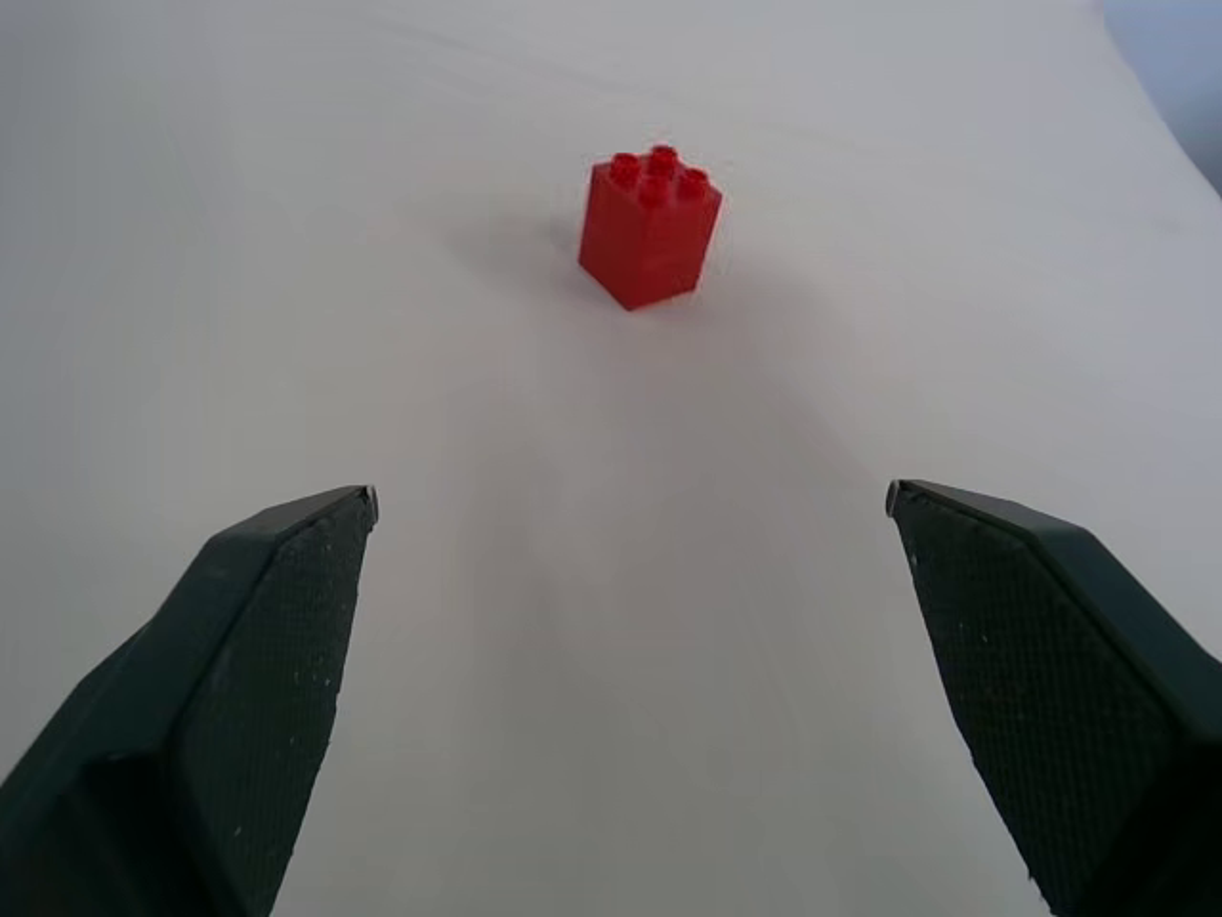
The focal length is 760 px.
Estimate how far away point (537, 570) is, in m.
0.168
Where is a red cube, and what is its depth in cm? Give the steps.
Location: (650, 226)
Opposite edges: (634, 309), (664, 145)
Size in pixels = √((664 - 634)² + (309 - 145)²) = 167 px
True size ≈ 5.2 cm
Distance = focal length × true size / size in pixels = 760 × 5.2 / 167 = 23.7 cm
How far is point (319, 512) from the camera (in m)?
0.086
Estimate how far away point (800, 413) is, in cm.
22.5
